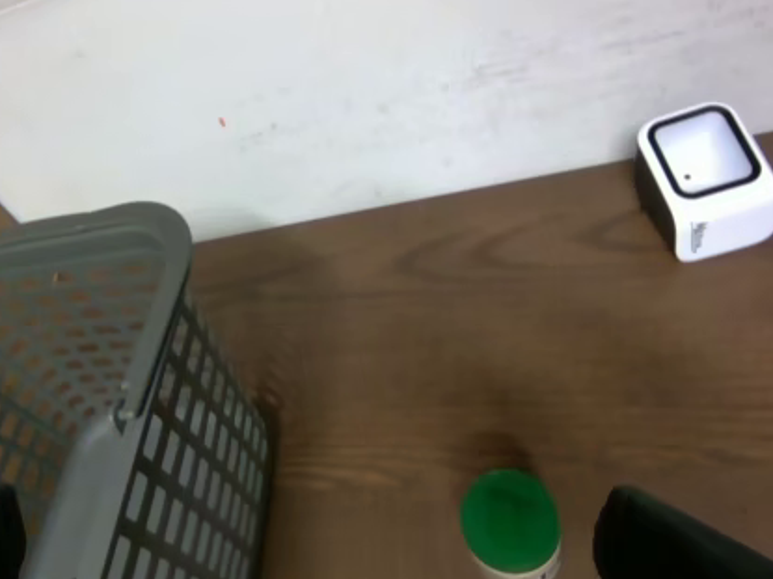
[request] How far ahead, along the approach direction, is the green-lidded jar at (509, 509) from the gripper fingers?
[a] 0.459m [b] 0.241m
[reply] b
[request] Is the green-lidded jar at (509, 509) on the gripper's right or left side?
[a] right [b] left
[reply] a
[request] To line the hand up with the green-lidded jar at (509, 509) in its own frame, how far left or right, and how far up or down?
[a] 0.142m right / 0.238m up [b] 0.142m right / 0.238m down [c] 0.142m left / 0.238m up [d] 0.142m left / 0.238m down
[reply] b
